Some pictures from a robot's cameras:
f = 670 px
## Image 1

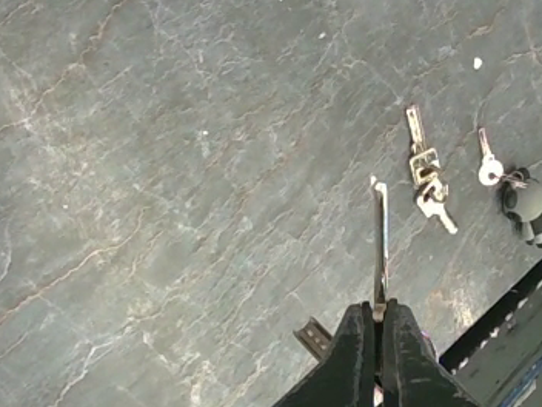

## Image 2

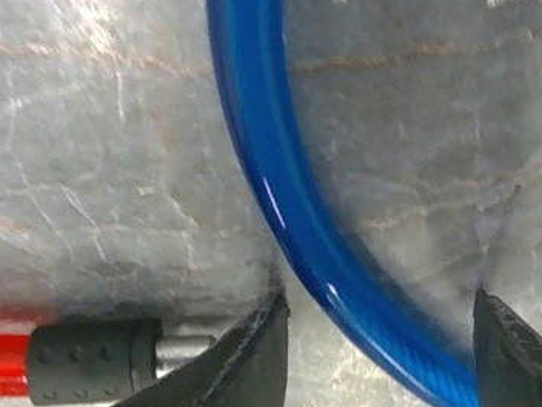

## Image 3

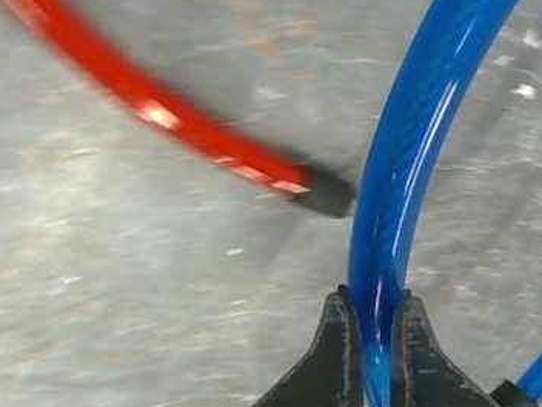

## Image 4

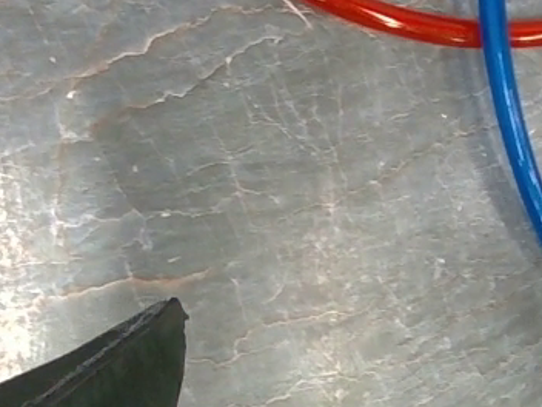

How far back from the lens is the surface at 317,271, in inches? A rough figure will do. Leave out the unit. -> 12
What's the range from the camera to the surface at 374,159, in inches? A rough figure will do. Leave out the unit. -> 12
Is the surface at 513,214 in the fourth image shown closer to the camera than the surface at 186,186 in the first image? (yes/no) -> No.
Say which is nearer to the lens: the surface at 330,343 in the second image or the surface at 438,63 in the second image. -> surface at 438,63 in the second image
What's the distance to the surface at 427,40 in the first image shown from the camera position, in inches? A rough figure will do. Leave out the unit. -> 13
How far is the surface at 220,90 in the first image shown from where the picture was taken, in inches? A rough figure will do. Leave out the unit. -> 10
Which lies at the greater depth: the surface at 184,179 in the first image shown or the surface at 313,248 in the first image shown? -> surface at 313,248 in the first image shown
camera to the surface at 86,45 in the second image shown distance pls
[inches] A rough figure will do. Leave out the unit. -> 5
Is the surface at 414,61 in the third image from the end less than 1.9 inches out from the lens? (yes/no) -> No.
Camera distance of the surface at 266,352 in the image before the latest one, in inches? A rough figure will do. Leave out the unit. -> 13
